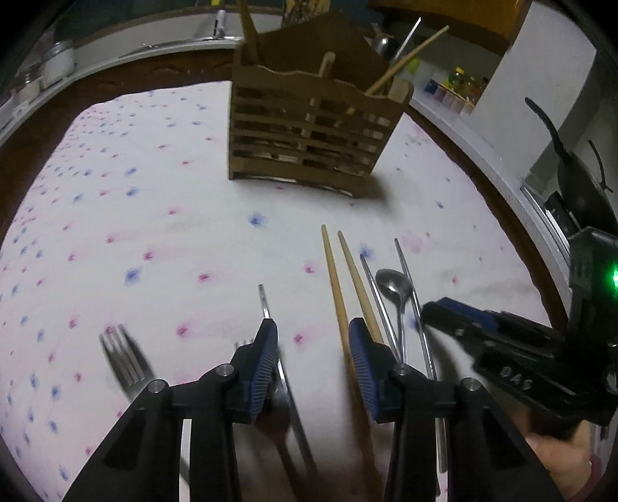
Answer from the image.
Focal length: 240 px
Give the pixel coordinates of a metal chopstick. (264, 302)
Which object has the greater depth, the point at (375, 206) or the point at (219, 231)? point at (375, 206)
